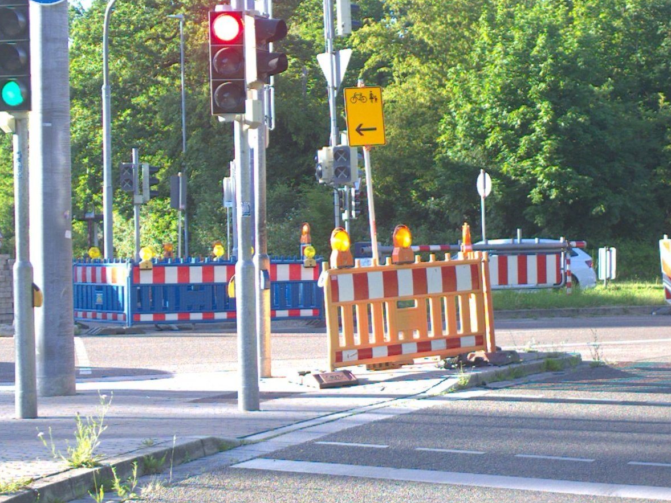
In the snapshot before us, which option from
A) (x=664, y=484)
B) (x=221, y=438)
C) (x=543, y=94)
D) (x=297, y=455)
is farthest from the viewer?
(x=543, y=94)

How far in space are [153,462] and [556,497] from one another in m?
2.34

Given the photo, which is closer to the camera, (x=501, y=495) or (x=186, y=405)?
(x=501, y=495)

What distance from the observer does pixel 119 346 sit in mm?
25855

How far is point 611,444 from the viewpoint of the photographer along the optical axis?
13.8 metres

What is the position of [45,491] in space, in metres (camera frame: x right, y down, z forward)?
(-1.49, 1.22, 9.99)

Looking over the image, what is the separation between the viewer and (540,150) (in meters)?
62.3

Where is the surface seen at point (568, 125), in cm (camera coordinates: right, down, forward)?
(729, -394, 6148)

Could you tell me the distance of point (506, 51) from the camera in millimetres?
63619

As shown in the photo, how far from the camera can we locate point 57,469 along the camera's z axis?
36.7ft

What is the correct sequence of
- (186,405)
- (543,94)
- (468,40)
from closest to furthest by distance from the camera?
1. (186,405)
2. (543,94)
3. (468,40)

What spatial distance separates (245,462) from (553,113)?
50471 millimetres

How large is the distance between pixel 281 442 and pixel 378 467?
60.9 inches

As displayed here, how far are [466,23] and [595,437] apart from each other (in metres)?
55.5

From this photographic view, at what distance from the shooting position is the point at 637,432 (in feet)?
48.2

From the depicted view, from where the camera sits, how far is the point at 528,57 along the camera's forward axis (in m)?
62.1

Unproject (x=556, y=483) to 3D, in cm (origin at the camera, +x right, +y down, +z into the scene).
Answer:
(132, 138, 1174)

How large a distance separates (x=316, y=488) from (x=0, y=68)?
5479 mm

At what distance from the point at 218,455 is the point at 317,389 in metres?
5.68

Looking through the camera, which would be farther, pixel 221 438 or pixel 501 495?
pixel 221 438

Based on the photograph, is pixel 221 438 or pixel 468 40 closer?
pixel 221 438

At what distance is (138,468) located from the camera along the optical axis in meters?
11.2

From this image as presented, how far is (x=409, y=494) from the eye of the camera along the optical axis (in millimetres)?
11023
